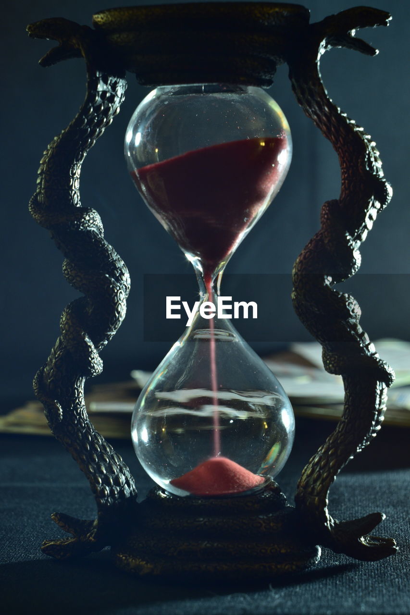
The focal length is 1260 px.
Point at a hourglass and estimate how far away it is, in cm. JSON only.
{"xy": [208, 222], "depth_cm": 40.8}
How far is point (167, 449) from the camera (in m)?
0.420
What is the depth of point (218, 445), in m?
0.419
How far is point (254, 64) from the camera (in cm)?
40.4
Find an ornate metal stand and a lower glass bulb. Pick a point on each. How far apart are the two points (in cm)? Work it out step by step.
Ornate metal stand: at (105, 291), depth ≈ 42.0 cm
Lower glass bulb: at (212, 416), depth ≈ 41.7 cm
Gap across the image ≈ 5.5 cm
Depth gap = 42.0 - 41.7 = 0.3 cm
Distance = √(gap across the image² + depth gap²) = √(5.5² + 0.3²) = 5.5 cm
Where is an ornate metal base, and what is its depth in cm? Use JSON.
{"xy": [216, 537], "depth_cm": 40.7}
